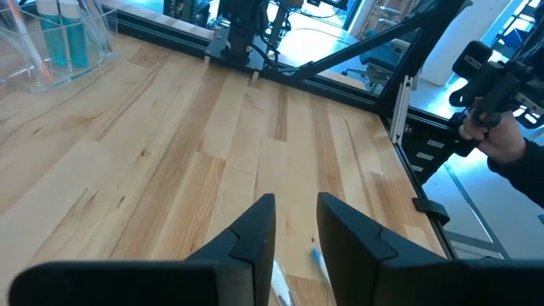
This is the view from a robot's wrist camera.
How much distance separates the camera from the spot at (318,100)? 61.3 cm
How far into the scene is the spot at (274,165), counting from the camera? 40.4 cm
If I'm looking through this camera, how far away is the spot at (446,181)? 221.1 cm
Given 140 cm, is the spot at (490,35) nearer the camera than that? nope
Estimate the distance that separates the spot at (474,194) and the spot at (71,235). 265.8 cm
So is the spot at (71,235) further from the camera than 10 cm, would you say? yep
